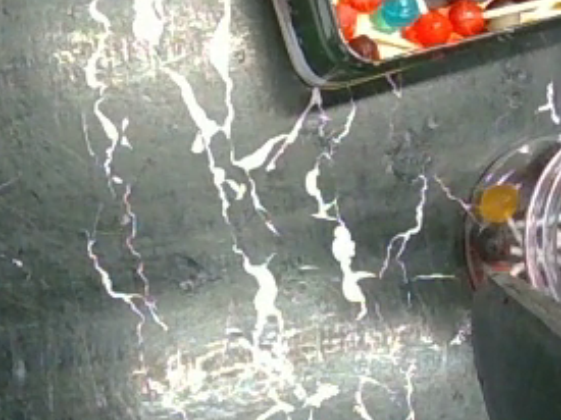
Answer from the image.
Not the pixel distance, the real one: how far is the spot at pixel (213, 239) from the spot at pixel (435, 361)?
9.8 cm

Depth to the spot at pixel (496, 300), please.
14.1 cm

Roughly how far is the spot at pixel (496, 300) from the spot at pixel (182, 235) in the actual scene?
19.2 cm

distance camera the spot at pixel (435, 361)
34.3 cm

